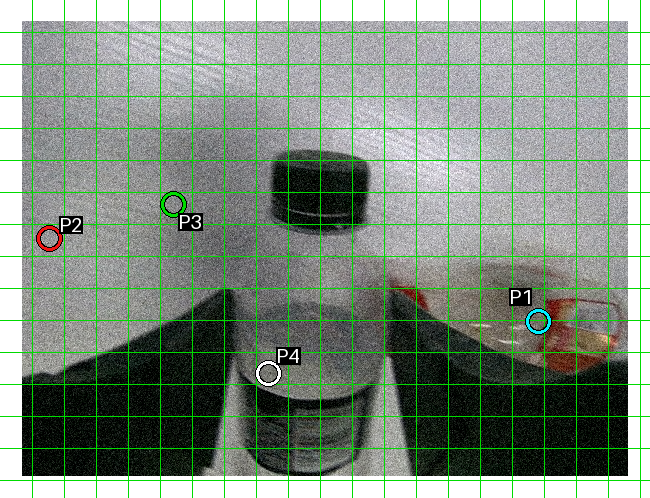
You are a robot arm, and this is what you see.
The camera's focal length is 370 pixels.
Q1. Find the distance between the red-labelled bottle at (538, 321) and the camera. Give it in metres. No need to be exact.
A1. 0.20 m

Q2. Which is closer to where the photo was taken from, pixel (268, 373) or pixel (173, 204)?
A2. pixel (268, 373)

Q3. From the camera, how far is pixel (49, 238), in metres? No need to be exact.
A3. 0.17 m

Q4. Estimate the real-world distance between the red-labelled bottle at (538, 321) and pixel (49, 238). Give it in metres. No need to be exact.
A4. 0.25 m

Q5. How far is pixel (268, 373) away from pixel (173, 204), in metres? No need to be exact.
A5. 0.10 m

